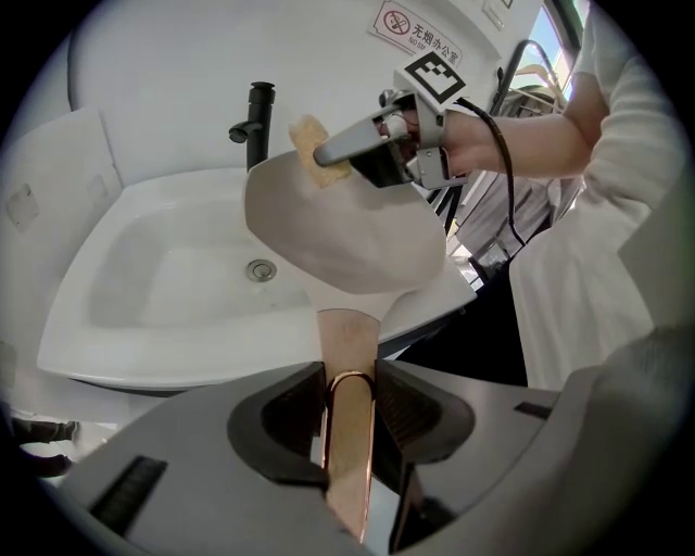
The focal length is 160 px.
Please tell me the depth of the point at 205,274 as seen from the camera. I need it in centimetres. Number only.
26

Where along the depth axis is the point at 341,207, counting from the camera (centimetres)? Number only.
31

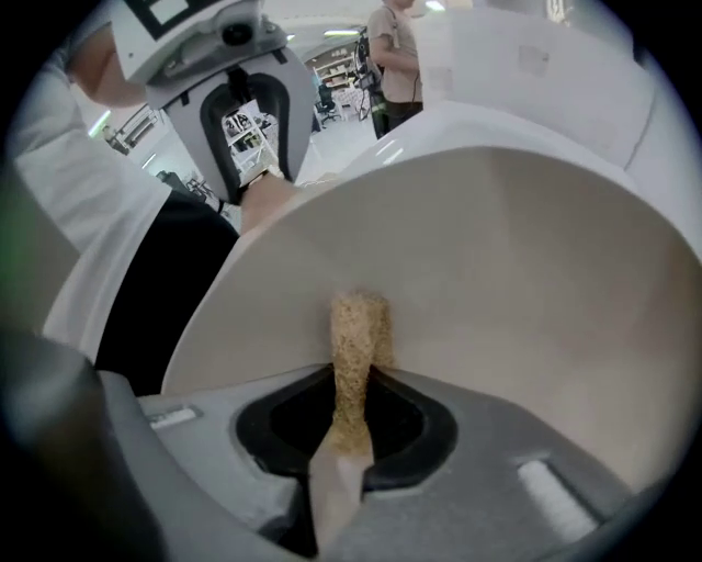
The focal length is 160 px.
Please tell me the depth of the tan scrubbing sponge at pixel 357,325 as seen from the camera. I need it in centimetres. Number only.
10

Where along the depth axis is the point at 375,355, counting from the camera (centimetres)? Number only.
10

